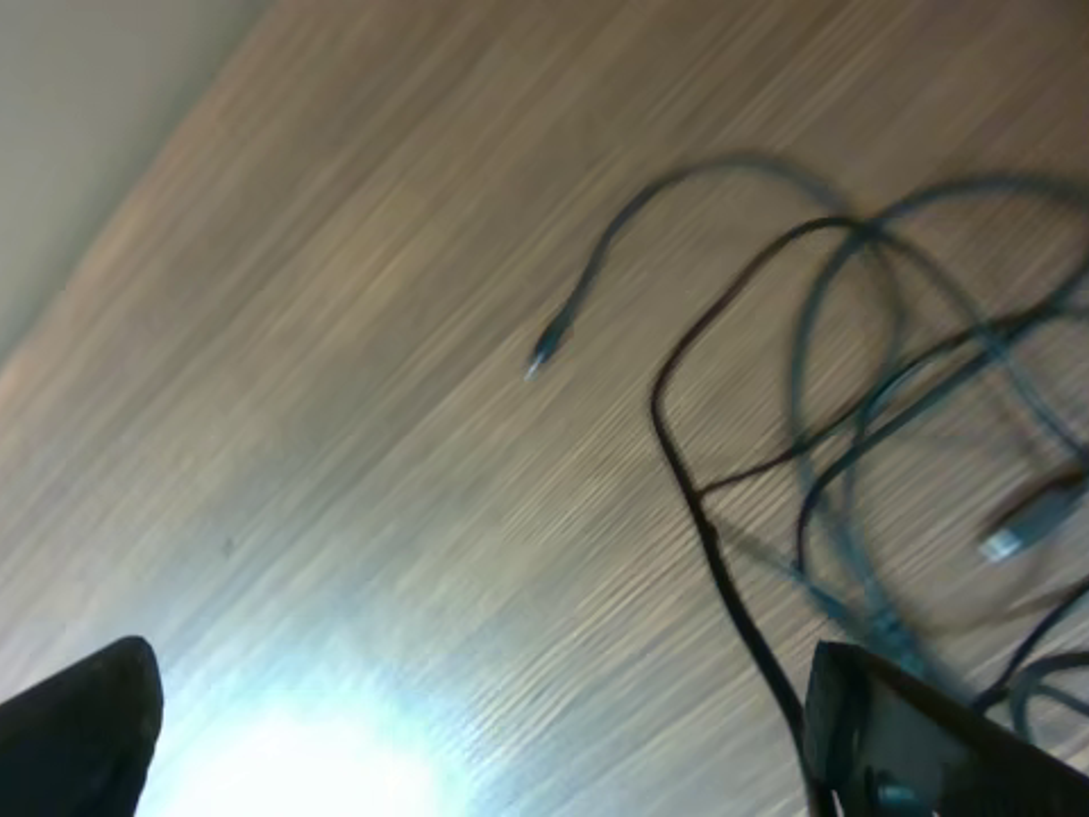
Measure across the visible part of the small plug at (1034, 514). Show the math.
True size ≈ 4.2 cm
Edge pixels: (985, 554), (1083, 476)
Size in pixels = √((1083 - 985)² + (554 - 476)²) = 125 px
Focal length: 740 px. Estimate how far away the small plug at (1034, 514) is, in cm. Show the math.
Distance from the camera = focal length · true size / size in pixels = 740 · 4.2 / 125 = 24.9 cm
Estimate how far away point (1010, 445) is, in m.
0.26
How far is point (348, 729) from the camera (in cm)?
35.0
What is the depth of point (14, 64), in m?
0.36
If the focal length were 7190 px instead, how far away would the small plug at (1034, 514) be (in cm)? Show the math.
Distance from the camera = focal length · true size / size in pixels = 7190 · 4.2 / 125 = 241.6 cm
